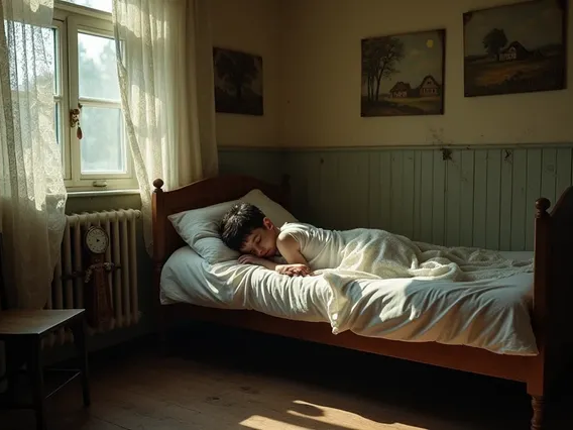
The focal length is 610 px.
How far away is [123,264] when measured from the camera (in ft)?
10.7

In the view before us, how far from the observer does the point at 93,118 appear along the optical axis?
3.30 m

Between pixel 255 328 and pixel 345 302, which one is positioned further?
pixel 255 328

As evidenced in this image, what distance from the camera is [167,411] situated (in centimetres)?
263

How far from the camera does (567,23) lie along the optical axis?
312cm

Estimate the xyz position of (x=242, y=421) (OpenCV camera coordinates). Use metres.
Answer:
(-0.18, 0.85, 2.52)

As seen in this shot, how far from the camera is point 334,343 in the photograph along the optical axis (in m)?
2.73

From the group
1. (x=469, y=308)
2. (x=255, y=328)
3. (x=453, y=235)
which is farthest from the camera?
(x=453, y=235)

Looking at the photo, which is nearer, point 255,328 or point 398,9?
point 255,328

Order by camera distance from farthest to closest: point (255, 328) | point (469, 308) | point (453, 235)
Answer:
point (453, 235) > point (255, 328) > point (469, 308)

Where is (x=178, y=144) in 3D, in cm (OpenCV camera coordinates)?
(-61, -39, 347)

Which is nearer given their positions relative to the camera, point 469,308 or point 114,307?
point 469,308

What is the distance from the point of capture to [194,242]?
3.23 metres

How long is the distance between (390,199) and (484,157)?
2.17ft

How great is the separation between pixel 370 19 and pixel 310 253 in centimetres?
169

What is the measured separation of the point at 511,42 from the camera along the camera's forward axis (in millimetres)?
3275

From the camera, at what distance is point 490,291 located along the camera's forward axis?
2.27 metres

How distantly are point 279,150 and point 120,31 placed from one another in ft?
4.85

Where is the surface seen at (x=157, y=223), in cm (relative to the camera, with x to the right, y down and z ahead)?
(-69, 5, 332)

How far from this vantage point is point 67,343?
3.15 m

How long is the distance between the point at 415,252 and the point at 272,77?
186cm

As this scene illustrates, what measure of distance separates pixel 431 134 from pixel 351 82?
26.5 inches

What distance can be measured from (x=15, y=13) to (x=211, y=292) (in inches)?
59.6
